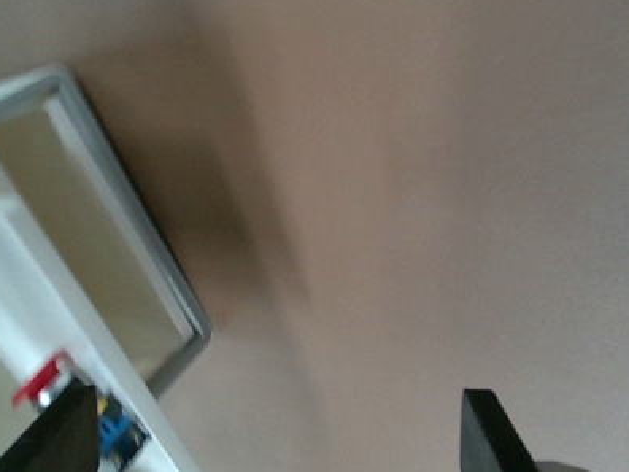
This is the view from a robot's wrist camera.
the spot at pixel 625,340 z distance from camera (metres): 0.321
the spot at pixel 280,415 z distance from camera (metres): 0.619
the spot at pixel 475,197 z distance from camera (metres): 0.320
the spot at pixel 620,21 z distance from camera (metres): 0.229
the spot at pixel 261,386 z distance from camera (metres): 0.604
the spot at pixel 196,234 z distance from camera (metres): 0.506
